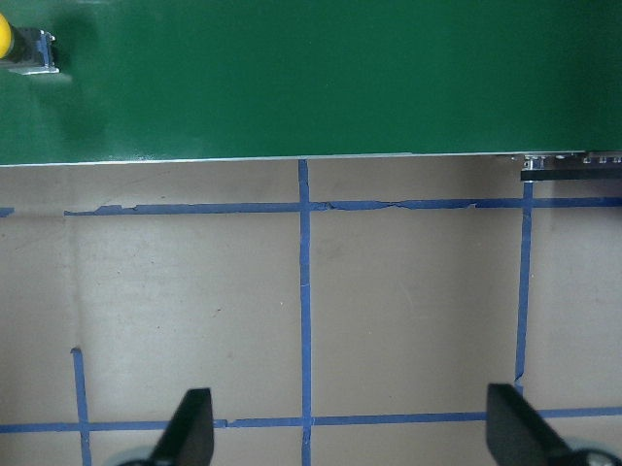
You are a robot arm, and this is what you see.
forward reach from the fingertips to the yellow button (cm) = 18.7
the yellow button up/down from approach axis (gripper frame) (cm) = up by 18.7
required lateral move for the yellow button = left
